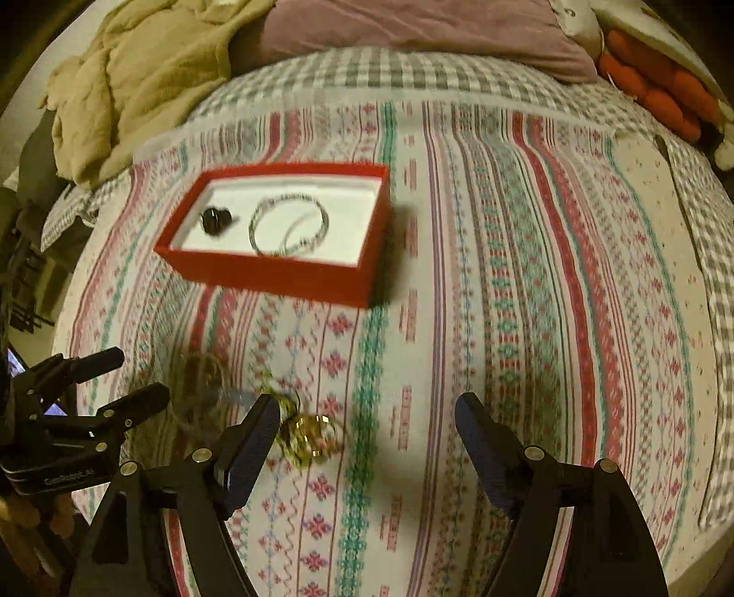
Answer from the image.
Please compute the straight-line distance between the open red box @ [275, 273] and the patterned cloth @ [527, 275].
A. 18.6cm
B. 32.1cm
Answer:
A.
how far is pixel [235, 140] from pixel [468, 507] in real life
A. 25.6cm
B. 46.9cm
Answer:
B.
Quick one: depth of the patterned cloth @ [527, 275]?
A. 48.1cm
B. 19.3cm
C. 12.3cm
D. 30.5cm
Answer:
B.
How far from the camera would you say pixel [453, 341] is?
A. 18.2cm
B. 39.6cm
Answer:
A.
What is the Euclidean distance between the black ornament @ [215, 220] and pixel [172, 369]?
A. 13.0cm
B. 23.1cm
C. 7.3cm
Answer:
A.
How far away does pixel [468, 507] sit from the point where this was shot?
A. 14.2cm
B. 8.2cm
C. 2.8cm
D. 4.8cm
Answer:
A.
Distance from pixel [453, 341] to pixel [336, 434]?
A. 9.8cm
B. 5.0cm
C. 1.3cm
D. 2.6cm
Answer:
A.
